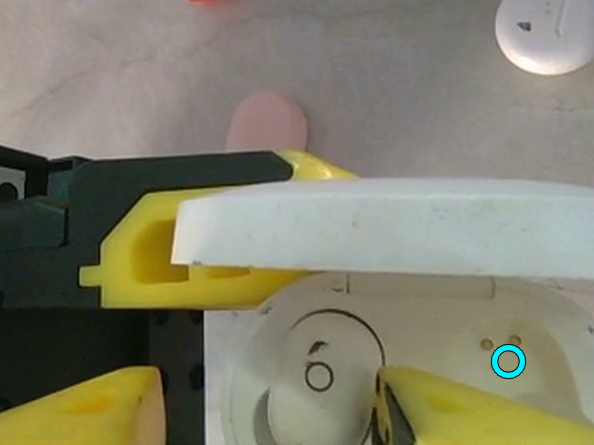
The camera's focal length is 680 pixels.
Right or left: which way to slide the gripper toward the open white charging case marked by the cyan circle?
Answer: Right.
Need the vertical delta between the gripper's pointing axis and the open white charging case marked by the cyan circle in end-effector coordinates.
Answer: Up by 0.007 metres.
